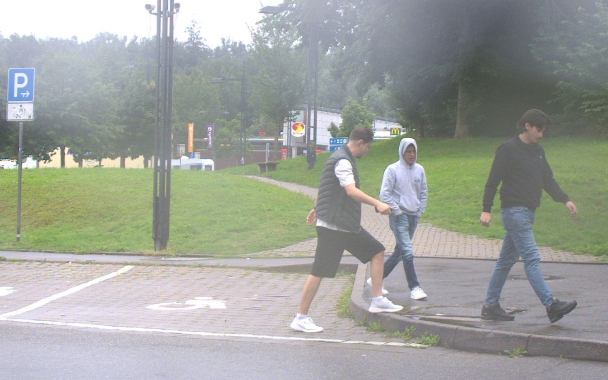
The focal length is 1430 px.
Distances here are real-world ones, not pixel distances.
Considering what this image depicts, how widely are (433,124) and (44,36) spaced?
30.3 meters

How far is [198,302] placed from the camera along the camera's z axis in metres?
16.3

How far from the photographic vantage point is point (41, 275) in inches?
782

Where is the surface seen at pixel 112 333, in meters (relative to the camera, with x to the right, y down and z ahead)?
(-1.78, 1.33, 13.29)

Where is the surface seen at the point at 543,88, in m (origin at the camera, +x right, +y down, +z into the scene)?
(8.25, -3.50, 49.46)

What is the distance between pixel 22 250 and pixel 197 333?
1171cm

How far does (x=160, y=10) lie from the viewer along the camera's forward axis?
23157 mm

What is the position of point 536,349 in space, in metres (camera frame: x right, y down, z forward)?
(1.83, 1.25, 11.32)

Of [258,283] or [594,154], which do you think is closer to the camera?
[258,283]

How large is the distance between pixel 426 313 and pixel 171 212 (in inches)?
407

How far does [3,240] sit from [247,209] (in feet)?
14.6

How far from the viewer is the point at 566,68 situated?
43248 mm

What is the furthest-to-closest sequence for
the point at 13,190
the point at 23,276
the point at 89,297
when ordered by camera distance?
the point at 13,190, the point at 23,276, the point at 89,297

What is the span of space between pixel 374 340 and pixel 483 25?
114ft

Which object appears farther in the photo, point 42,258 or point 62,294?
point 42,258

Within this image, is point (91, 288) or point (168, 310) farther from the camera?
point (91, 288)

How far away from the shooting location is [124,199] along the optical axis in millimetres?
28176

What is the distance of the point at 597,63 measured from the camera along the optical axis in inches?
1702

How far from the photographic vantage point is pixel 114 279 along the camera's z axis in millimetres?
19028

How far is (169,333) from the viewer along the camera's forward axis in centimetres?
1320

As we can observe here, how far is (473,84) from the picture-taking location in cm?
4632

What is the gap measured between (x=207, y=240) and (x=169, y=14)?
3871mm

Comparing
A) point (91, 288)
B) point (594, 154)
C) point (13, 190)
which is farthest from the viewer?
point (594, 154)
